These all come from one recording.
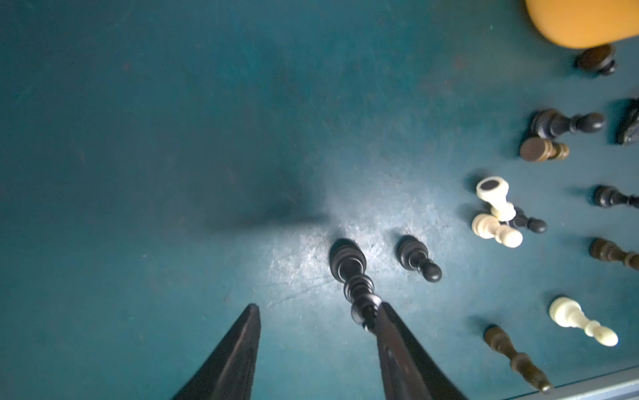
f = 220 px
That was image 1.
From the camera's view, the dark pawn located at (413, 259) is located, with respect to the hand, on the right.
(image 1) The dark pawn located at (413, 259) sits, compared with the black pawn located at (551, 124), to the left in the photo.
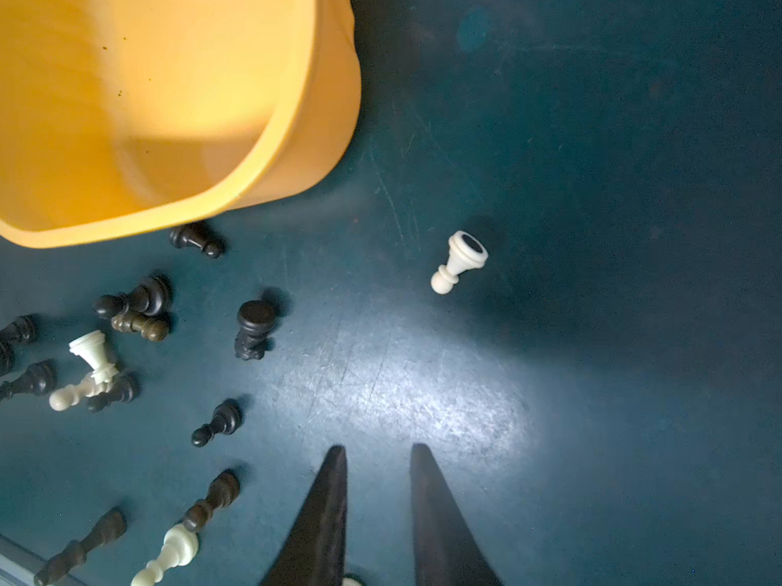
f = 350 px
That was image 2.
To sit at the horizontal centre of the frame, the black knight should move right.
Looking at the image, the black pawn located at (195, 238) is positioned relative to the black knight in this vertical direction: up.
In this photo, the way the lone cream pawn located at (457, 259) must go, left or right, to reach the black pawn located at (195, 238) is left.
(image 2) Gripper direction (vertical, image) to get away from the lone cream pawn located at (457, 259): down.
